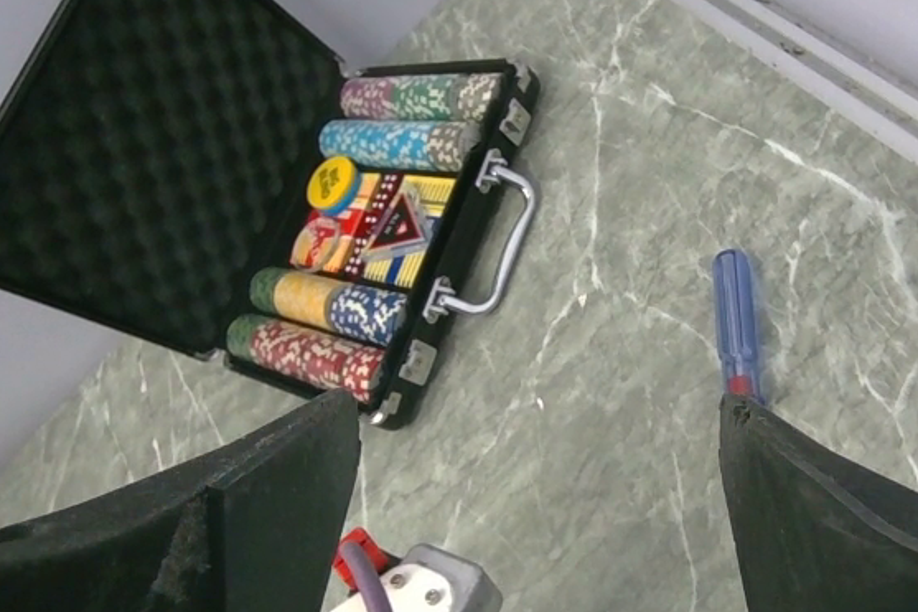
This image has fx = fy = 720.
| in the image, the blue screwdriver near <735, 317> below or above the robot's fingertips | Above. |
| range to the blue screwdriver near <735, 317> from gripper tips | 27.5 centimeters. |
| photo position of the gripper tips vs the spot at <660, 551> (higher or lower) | Higher. |
